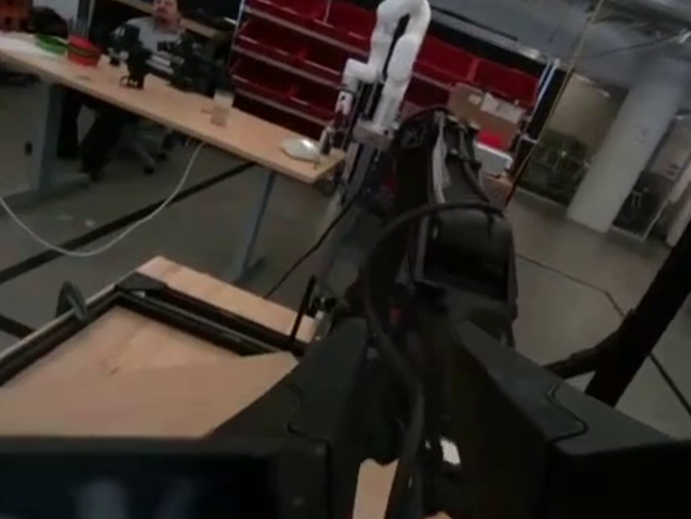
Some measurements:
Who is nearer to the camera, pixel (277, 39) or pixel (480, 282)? Pixel (480, 282)
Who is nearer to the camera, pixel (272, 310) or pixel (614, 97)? Pixel (272, 310)
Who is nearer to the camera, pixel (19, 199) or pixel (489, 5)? Pixel (19, 199)
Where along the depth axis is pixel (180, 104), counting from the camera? 2.42 m
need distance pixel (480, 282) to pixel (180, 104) 2.35 m
